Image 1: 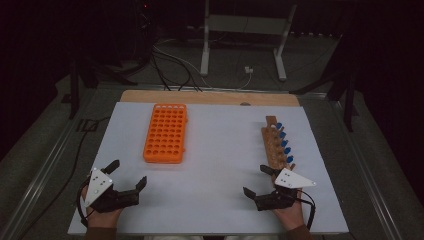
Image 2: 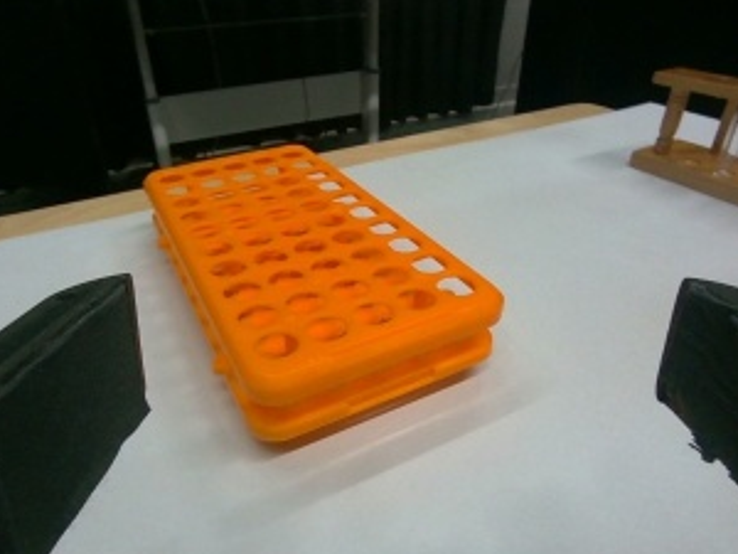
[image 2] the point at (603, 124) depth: 61.9 centimetres.
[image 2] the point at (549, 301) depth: 32.8 centimetres.
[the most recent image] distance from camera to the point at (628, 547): 19.8 centimetres.
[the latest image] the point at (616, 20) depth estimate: 126.6 centimetres.
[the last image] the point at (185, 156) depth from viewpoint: 209.7 centimetres.
